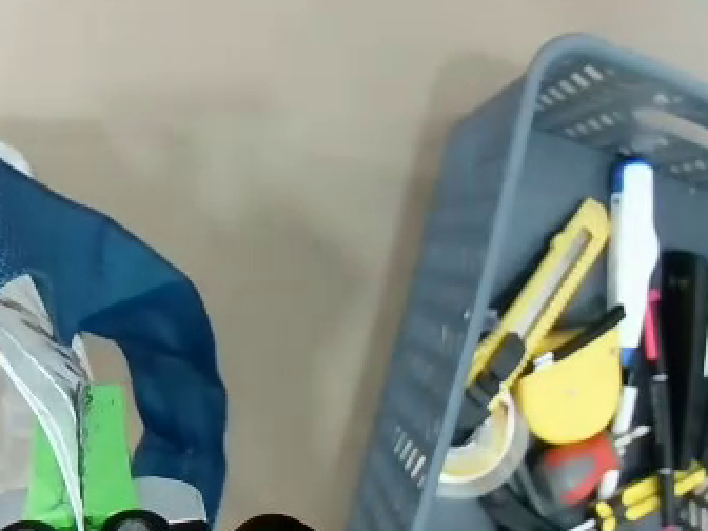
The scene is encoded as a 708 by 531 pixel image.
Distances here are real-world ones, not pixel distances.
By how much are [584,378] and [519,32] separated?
182mm

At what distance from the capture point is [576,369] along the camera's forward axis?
38.0 cm

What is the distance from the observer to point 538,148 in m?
0.384

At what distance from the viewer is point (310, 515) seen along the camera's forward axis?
15.06 inches

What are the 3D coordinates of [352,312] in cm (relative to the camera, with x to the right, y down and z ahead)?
(0.0, 2.4, 38.3)

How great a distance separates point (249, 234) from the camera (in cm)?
37.9

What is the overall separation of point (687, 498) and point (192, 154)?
33.1 cm

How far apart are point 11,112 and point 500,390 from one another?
0.959 ft

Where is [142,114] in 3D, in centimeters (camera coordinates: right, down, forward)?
(-10.7, -7.8, 37.6)

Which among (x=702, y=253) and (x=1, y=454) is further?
(x=702, y=253)

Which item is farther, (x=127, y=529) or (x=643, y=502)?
(x=643, y=502)

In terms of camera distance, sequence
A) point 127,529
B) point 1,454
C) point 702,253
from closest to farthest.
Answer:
point 127,529, point 1,454, point 702,253

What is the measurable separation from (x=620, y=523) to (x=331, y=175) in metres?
0.246

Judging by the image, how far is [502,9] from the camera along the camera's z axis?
1.264 ft

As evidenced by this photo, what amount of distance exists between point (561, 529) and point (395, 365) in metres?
0.133

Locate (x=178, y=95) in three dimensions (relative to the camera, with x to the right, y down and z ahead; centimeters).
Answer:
(-8.8, -8.7, 37.7)

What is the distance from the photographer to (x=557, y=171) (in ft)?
1.261

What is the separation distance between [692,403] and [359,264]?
0.198 m

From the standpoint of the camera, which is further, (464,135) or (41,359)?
(464,135)

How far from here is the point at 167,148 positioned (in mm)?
377

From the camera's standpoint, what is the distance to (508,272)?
38.7cm

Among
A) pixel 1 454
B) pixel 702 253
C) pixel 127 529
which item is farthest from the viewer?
pixel 702 253

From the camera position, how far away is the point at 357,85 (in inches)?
15.03
